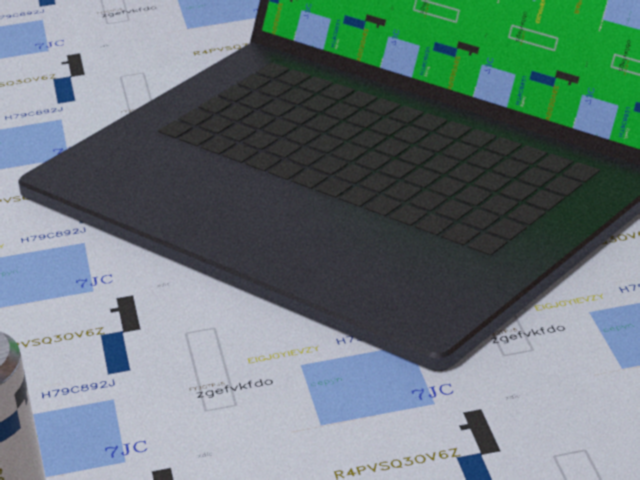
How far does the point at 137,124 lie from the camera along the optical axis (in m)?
1.225

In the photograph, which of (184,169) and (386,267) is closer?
(386,267)

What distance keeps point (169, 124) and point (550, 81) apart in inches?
9.67

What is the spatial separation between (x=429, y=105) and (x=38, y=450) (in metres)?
0.464

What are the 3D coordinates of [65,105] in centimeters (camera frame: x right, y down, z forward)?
(-17.2, -9.1, 128.1)

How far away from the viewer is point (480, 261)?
3.474 ft

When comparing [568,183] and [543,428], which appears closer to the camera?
[543,428]

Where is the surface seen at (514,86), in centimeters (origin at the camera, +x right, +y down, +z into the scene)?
(12.2, -9.6, 118.5)

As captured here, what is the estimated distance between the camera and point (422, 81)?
1228 mm

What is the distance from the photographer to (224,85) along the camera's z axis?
1.262m

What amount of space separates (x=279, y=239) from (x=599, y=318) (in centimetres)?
19.3

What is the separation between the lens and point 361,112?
121.4cm

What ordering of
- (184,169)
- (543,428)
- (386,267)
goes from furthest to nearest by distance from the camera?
(184,169), (386,267), (543,428)

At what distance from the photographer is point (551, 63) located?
117.0cm

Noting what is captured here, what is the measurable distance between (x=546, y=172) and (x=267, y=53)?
0.253m

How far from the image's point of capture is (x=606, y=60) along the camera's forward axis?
45.14 inches

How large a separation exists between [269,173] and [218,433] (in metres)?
0.240

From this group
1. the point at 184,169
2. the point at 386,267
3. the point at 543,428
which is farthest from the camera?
the point at 184,169

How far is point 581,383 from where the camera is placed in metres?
0.977

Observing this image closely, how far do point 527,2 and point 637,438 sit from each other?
34.8 cm

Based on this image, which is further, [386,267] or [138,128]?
[138,128]

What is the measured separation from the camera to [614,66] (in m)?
1.143

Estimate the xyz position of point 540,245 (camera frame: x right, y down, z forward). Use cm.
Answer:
(12.4, 0.3, 106.8)
